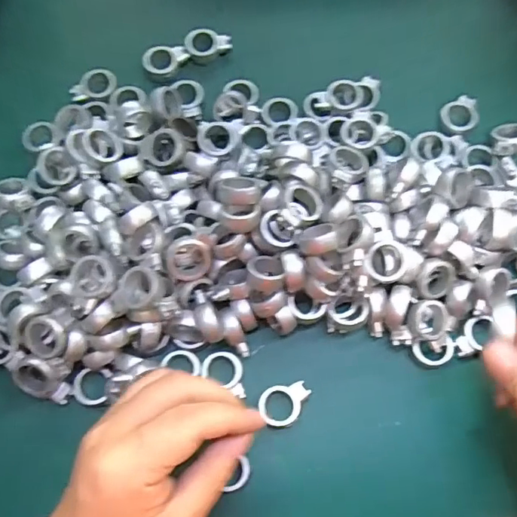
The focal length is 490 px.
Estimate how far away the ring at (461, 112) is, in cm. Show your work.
Opposite edges: (439, 115), (479, 115)
Real span ≈ 3.0 cm
Apparent span = 479 − 439 = 40 px
Depth = focal length × real span / apparent span = 490 × 3.0 / 40 = 36.8 cm
